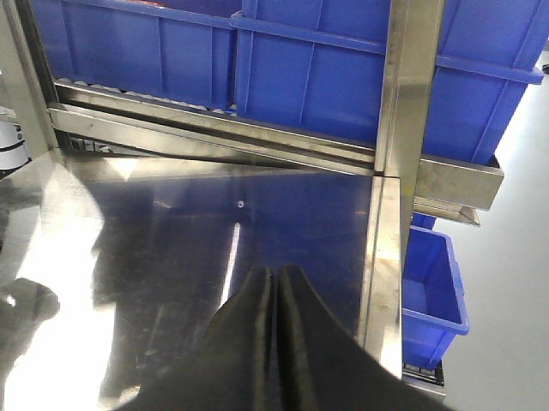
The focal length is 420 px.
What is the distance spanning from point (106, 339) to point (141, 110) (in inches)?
18.36

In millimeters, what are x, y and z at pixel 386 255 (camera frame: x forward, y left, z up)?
(487, -129, -73)

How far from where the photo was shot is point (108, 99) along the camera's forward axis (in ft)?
2.487

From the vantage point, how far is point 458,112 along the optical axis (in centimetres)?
66.7

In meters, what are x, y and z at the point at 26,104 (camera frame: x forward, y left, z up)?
(0.736, 0.425, 0.153)

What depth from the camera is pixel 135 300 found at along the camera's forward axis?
432mm

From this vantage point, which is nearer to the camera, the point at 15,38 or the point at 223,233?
the point at 223,233

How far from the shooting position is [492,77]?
627 millimetres

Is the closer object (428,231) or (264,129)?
(264,129)

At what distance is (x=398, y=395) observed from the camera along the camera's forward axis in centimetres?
6.2

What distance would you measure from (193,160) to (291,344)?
64.9 cm

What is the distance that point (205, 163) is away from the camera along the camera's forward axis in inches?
27.60

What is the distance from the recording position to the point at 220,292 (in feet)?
1.442

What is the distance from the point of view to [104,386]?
350 millimetres

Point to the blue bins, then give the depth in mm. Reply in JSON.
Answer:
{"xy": [343, 68], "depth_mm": 674}

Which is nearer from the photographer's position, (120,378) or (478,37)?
(120,378)

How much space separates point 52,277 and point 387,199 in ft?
1.398

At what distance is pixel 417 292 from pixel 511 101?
32.57 inches
